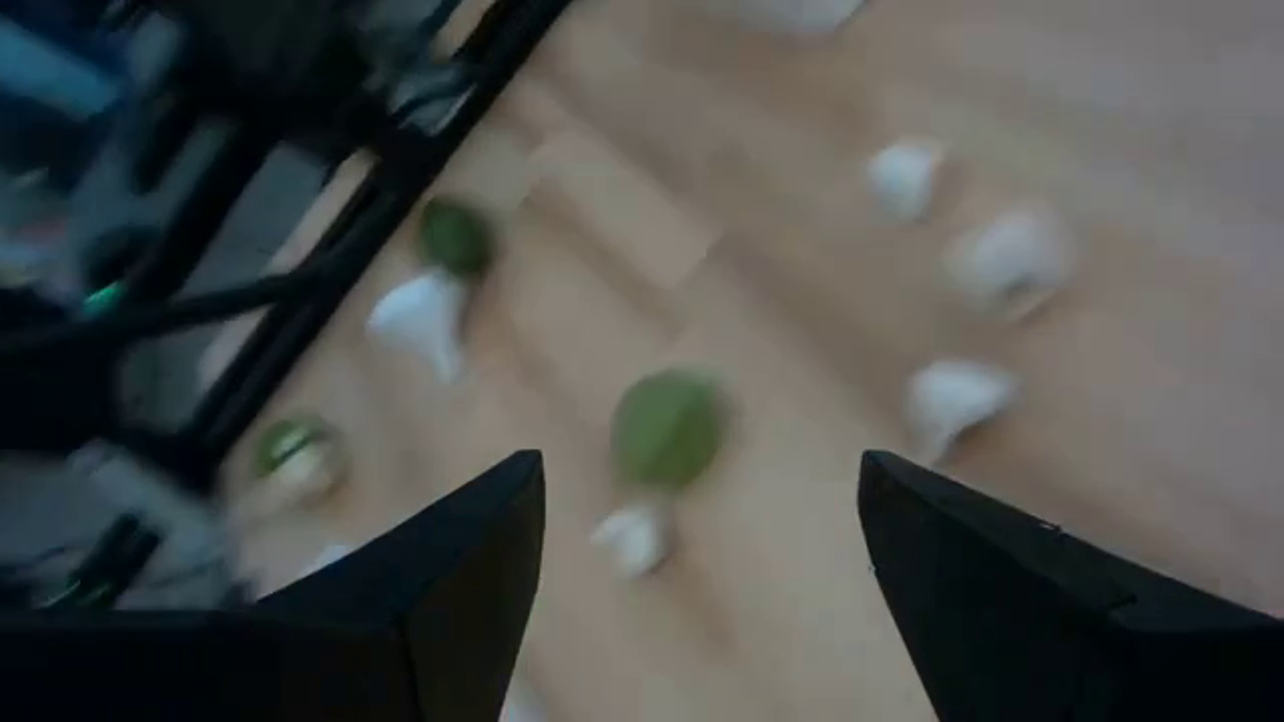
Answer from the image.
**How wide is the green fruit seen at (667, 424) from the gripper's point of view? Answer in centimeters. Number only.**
5.4

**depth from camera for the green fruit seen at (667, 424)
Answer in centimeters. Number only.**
30.4

